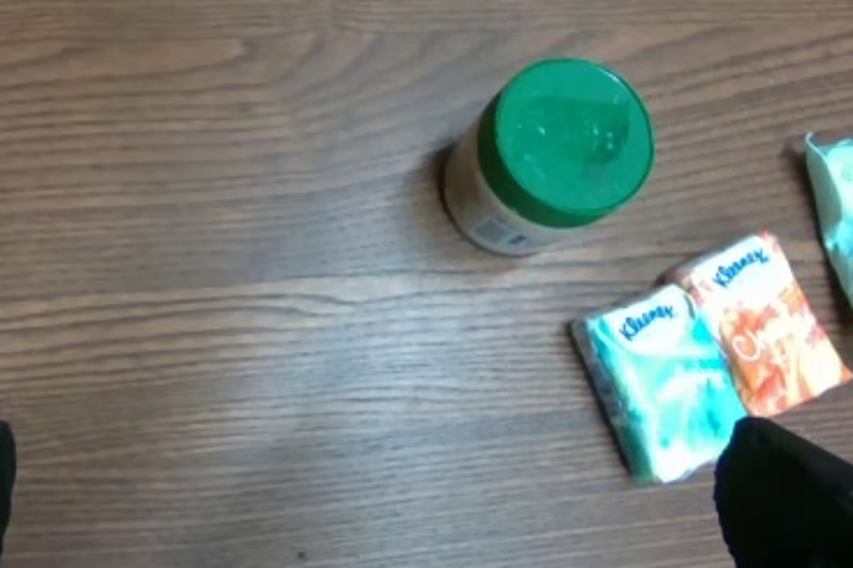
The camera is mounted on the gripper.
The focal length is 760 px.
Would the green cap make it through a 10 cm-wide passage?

Yes

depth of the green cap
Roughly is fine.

29 cm or so.

